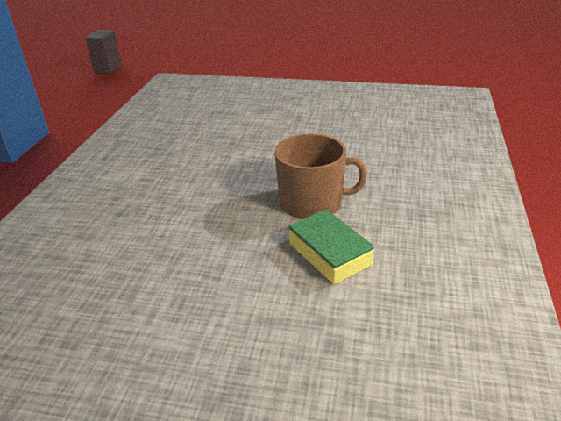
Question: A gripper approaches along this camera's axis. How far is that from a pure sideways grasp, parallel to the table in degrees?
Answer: 36°

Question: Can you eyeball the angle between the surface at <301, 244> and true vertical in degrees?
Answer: 2°

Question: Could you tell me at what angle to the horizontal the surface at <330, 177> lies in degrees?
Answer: 88°

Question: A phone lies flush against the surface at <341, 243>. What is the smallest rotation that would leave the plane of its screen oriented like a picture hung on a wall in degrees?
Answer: 90°

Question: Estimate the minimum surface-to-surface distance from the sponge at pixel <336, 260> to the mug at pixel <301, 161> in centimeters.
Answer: 1.8 centimetres

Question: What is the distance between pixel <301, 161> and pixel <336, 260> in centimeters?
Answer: 20.7 centimetres

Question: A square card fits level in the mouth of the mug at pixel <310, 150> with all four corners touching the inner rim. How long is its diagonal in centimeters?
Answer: 8.8 centimetres

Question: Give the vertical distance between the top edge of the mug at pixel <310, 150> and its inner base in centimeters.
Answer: 8.0 centimetres

